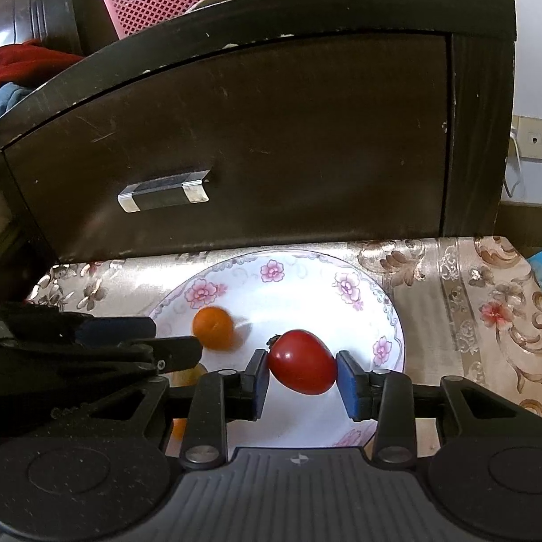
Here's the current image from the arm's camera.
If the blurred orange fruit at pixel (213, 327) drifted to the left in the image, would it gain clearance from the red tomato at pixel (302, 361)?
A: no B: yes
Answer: B
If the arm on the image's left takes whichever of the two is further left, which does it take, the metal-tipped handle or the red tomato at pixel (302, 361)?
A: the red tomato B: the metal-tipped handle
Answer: B
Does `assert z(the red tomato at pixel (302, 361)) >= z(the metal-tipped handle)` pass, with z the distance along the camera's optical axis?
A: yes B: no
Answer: B
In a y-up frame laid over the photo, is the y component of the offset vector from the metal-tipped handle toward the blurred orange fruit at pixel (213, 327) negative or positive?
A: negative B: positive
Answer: A
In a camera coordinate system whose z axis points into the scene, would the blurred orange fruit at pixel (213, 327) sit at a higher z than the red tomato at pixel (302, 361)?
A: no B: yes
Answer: B
